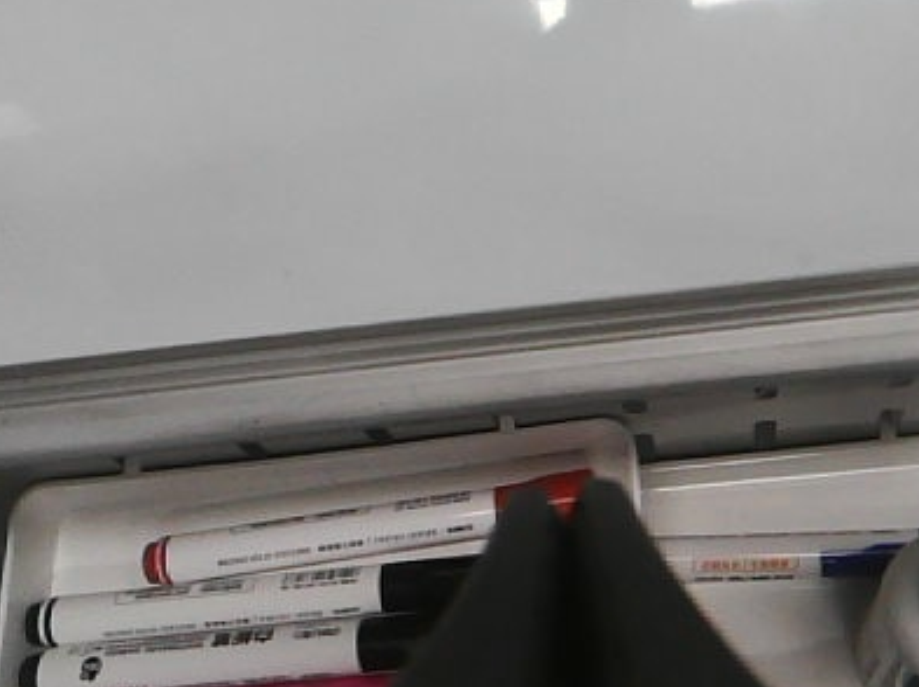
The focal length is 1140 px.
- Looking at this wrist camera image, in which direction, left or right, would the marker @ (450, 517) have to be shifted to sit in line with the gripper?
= right
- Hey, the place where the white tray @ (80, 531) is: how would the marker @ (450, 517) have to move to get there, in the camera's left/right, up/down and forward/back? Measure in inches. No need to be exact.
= left 5, down 0, forward 1
